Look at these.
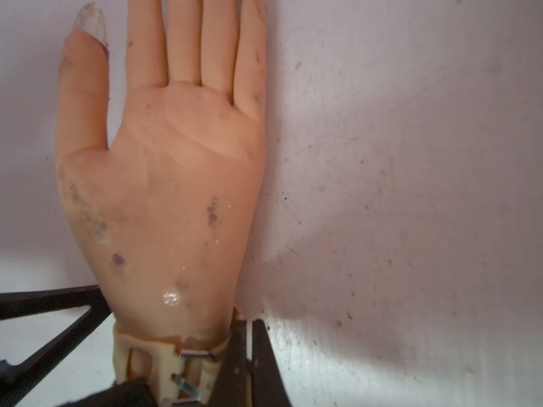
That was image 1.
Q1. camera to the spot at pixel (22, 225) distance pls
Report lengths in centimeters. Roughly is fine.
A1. about 17 centimetres

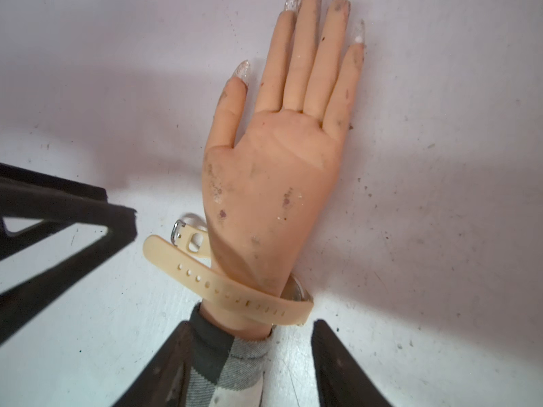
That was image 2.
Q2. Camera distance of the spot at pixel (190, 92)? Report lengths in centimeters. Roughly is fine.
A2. about 19 centimetres

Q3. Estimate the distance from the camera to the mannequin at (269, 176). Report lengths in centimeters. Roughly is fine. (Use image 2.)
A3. about 13 centimetres

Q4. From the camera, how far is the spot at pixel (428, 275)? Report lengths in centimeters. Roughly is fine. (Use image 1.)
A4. about 10 centimetres

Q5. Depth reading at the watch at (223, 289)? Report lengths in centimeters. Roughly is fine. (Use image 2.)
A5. about 11 centimetres

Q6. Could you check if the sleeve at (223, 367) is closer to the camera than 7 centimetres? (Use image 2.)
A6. no

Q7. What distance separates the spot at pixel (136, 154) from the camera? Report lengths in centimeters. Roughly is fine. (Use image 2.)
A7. about 20 centimetres

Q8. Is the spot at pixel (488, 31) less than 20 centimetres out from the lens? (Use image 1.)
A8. yes

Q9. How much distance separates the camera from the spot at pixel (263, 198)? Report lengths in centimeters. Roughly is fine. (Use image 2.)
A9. about 13 centimetres

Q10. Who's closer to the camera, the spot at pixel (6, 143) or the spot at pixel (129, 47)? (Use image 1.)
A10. the spot at pixel (129, 47)

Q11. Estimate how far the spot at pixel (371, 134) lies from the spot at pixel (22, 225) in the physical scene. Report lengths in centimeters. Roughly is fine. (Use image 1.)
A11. about 25 centimetres

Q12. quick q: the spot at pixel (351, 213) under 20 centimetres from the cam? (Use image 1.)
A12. yes

